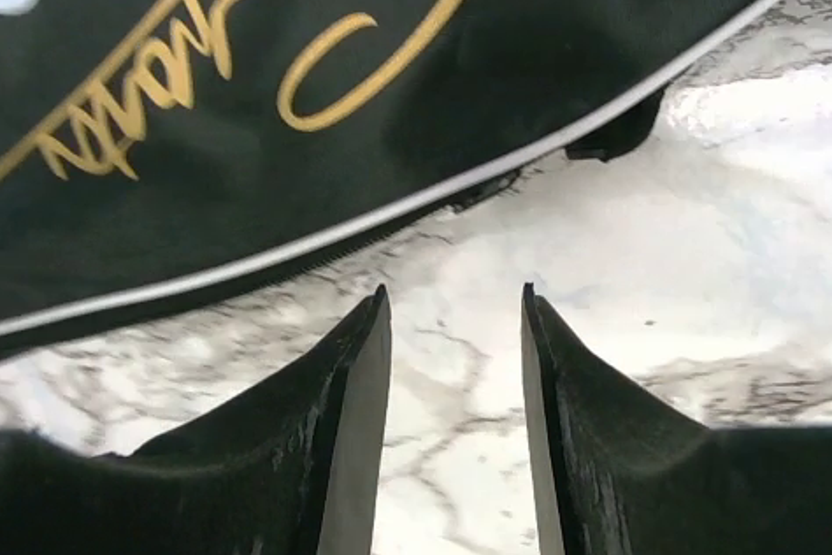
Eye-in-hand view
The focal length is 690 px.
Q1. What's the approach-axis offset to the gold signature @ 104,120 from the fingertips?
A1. 1.7 inches

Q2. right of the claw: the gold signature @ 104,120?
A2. no

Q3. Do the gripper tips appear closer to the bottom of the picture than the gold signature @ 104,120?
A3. yes

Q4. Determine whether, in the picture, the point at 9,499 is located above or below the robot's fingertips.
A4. below

